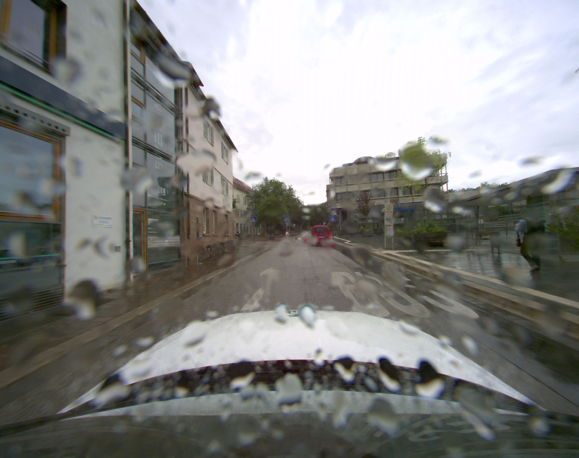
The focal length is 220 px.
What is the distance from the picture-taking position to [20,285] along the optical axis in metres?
4.02

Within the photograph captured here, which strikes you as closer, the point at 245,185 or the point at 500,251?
the point at 500,251

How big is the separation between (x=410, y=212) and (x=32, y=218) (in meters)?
43.8

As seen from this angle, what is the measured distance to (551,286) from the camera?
457 centimetres

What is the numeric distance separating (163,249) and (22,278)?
589 cm

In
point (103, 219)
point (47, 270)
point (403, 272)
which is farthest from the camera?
point (403, 272)

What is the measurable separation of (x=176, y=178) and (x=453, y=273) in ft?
36.6

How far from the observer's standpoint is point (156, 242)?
320 inches

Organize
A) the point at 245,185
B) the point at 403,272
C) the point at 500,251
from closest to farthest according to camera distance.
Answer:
the point at 403,272 < the point at 500,251 < the point at 245,185

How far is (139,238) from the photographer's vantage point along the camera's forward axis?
7.36 meters

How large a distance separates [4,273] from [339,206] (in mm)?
45394

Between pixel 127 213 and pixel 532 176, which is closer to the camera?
pixel 127 213

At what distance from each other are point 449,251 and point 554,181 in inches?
259

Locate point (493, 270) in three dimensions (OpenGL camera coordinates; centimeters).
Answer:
(573, -121, -621)

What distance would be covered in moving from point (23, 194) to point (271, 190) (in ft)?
146

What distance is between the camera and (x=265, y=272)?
25.6 feet

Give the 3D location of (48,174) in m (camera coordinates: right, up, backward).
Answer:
(-5.48, 1.18, -4.83)

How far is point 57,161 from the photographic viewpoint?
4701 millimetres

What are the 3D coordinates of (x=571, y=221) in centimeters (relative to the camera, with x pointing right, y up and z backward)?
(724, 16, -564)

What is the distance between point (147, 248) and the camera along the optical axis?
7.76m

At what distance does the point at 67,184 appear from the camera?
15.8 ft

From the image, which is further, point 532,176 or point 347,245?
point 347,245

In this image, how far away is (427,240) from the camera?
548 inches
